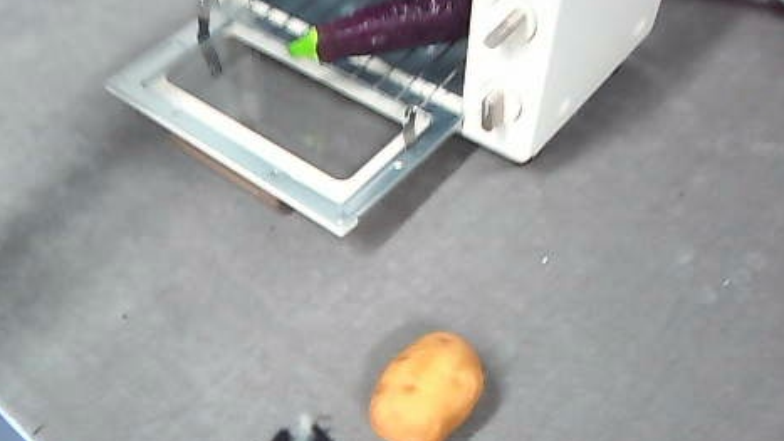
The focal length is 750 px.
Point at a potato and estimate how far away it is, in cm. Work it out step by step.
Location: (430, 388)
Opposite edges: (382, 436), (471, 347)
Size in pixels = sqrt((471 - 382)**2 + (436 - 347)**2) = 126 px
Physical size ~ 8.5 cm
Depth = focal length * physical size / size in pixels = 750 * 8.5 / 126 = 50.6 cm
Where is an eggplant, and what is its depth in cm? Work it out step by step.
Location: (422, 17)
Opposite edges: (377, 4), (385, 50)
Size in pixels = sqrt((385 - 377)**2 + (50 - 4)**2) = 47 px
Physical size ~ 3.6 cm
Depth = focal length * physical size / size in pixels = 750 * 3.6 / 47 = 57.4 cm
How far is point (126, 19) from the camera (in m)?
0.820
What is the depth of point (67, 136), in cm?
72.9
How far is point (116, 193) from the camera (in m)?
0.684
